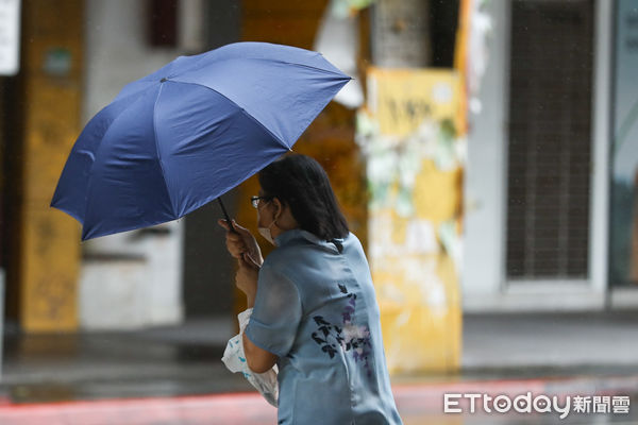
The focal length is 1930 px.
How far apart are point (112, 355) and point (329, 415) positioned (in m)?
12.1

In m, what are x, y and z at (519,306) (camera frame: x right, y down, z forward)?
(2.21, 1.04, 21.25)

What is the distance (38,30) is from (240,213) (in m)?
3.09

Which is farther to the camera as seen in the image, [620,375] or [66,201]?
[620,375]

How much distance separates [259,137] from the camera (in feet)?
16.4

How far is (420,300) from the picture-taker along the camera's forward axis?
1527 cm

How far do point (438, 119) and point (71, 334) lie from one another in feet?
16.4

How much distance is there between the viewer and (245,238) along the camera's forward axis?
519 cm

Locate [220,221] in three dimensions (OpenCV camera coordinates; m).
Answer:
(-0.27, 0.02, 5.23)

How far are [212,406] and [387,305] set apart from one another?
236cm

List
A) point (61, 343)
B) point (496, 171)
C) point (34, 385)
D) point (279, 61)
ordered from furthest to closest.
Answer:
point (496, 171)
point (61, 343)
point (34, 385)
point (279, 61)

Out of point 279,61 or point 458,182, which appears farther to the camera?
point 458,182

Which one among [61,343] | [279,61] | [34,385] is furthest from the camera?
[61,343]

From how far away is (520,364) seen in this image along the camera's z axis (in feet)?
52.2

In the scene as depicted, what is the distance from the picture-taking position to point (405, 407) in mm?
13820

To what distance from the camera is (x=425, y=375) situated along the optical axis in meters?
15.1

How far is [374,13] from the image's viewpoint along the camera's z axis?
50.2 feet

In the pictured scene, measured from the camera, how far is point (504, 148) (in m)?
21.2

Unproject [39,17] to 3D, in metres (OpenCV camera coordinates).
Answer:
(-2.64, -1.85, 18.25)

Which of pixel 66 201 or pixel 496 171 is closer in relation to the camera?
pixel 66 201

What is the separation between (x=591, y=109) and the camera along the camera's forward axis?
21437 millimetres

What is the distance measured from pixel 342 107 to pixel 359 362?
11.0 meters

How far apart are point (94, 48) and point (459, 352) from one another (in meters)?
4.98
